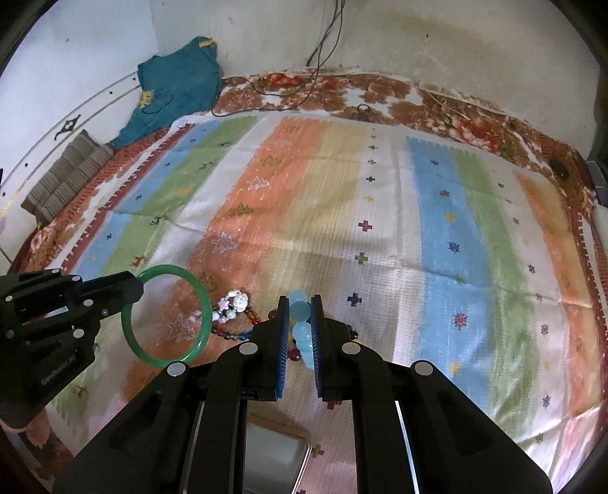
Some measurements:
Point <244, 199> is at a depth of 37 cm.
Of point <220, 170> and point <321, 227>, the one nearer the lens is point <321, 227>.
The distance between the camera and point <271, 363> comes out to 7 cm.
Comparing point <210, 253> with point <353, 78>, the object at greater depth is point <353, 78>.
The camera is separated from point <285, 212> by 35 cm.
The distance of point <271, 363> from point <244, 199> is about 34 cm.
From point <210, 253> to point <285, 212> it is 13 cm.
